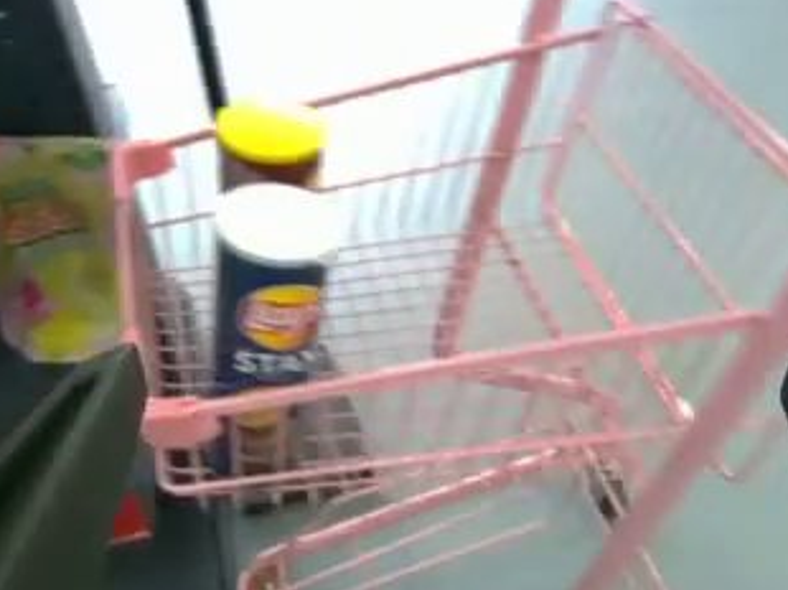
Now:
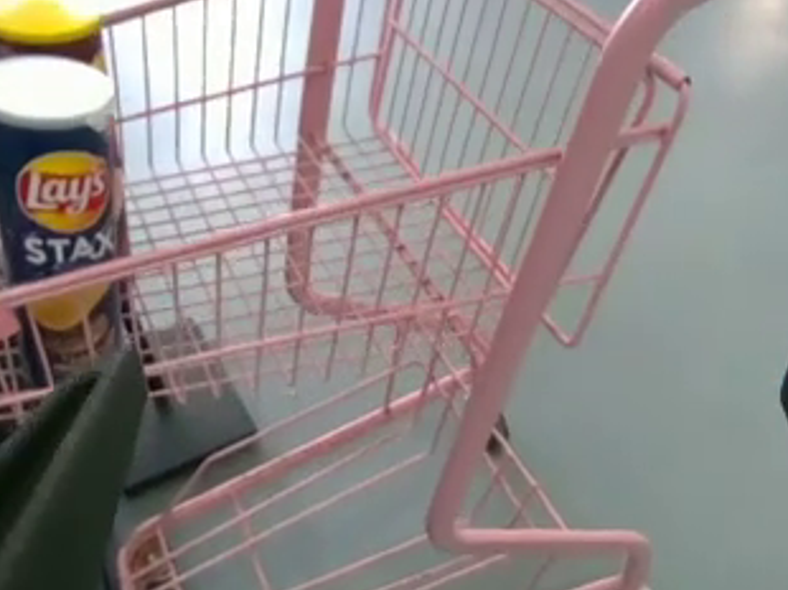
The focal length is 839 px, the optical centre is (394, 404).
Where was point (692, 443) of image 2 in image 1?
out of view
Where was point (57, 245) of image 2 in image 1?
[265, 359]
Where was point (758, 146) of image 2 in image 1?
out of view
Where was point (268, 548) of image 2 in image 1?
[379, 589]
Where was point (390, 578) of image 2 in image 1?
out of view
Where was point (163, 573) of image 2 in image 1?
out of view
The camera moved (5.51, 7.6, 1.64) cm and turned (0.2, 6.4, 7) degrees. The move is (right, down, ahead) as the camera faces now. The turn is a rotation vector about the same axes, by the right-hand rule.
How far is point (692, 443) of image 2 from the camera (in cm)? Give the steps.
In image 1: out of view, so can't triangulate
Estimated depth ~ 134.2 cm
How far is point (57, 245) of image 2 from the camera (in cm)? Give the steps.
In image 1: (265, 359)
Lens distortion: small
Corrected for the turn = (265, 359) rotated by (-0.2, -6.4, -7) degrees = (163, 383)
Disparity in y = 383 - 245 = 138 px
Pixels from centre = 383 - 404 = -21 px
Depth = (focal length * move down - pixels from centre * move ahead) / disparity = (839 * 7.6 - (-21) * 1.64) / 138 = (6376.4 - (-34.44)) / 138 = 6410.84 / 138 = 46.5 cm
